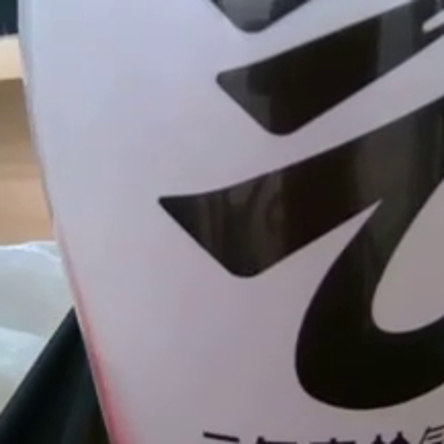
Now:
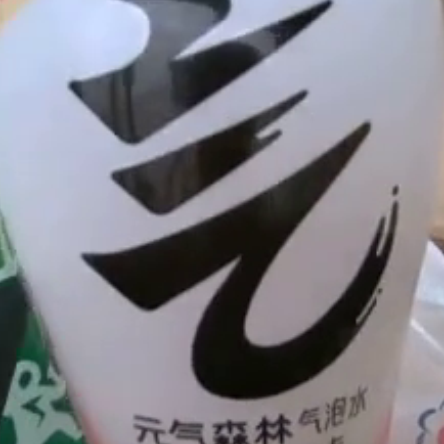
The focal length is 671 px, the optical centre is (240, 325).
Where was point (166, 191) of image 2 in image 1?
moved
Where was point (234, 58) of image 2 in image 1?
moved
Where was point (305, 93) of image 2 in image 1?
moved
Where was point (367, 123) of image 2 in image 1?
moved
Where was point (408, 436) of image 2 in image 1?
out of view
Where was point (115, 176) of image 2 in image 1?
moved
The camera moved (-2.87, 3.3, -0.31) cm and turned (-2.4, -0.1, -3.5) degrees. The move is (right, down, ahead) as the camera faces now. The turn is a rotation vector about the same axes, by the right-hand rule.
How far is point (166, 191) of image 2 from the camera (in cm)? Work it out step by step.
Match in image 1: it moved, so can't triangulate
Estimated depth ≈ 7.6 cm
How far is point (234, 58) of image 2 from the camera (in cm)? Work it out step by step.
Match in image 1: it moved, so can't triangulate
Estimated depth ≈ 7.0 cm
